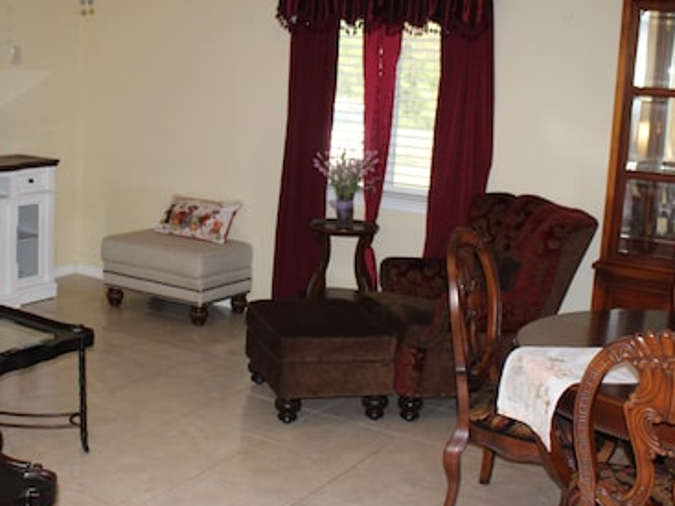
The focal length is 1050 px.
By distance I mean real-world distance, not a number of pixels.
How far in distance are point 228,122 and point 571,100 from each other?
87.0 inches

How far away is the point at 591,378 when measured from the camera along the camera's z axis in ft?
8.87

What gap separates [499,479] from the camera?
4329 mm

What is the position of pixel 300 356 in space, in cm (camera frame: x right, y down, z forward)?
(-17, 46, 471)

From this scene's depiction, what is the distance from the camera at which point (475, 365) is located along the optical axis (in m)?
3.86

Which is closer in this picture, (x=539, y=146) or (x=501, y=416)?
(x=501, y=416)

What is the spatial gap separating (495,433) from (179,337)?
9.10 ft

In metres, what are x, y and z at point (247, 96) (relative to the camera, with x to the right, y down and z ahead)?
(-0.57, -0.98, 6.55)

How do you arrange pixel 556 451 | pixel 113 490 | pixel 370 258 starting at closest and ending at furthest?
pixel 556 451, pixel 113 490, pixel 370 258

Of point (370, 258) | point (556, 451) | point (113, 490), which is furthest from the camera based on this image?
point (370, 258)

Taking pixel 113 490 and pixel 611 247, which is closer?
pixel 113 490

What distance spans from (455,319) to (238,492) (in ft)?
3.74

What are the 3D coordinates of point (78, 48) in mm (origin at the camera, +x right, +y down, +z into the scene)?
(-1796, -1413, 7122)

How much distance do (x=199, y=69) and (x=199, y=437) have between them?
9.57 ft

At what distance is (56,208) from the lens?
7.17 metres

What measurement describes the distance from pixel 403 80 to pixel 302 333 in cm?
202

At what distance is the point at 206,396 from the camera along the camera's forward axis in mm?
5093

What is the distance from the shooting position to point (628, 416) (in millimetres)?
2694

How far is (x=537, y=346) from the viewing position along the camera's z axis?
3.45m

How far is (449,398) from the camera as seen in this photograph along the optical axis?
5273 millimetres

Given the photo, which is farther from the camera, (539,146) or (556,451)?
(539,146)

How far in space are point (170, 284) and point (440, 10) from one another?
226 centimetres

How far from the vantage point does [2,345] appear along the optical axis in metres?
4.17
